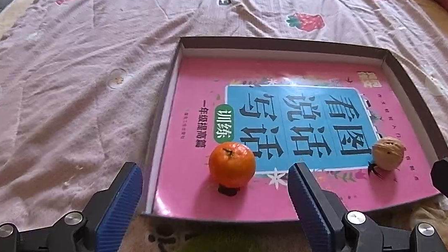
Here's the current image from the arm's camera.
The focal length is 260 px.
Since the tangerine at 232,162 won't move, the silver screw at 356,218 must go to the left in the image to meet it.
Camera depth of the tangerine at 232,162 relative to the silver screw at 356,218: farther.
